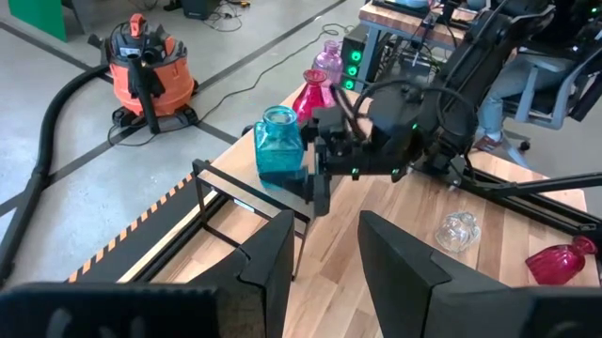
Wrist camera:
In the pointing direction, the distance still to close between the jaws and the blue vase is 31.4 cm.
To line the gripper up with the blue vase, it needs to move 4.3 cm left.
